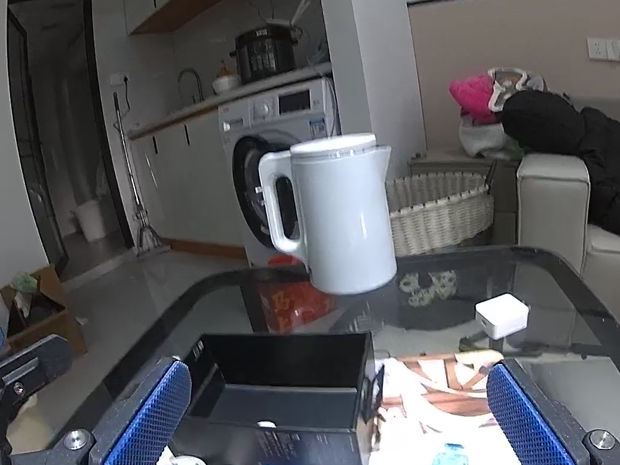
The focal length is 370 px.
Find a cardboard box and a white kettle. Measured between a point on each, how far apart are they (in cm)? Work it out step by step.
Cardboard box: at (61, 325), depth: about 115.2 cm
White kettle: at (337, 176), depth: about 49.2 cm
Offset across the image: about 118.0 cm
Depth offset = 115.2 - 49.2 = 66.0 cm
Total distance = sqrt(offset across the image^2 + depth offset^2) = sqrt(118.0^2 + 66.0^2) = 135.2 cm
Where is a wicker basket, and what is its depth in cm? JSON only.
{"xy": [436, 209], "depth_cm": 96.3}
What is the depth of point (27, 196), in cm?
122.6
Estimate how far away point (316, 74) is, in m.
1.226
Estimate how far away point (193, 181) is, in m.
1.956
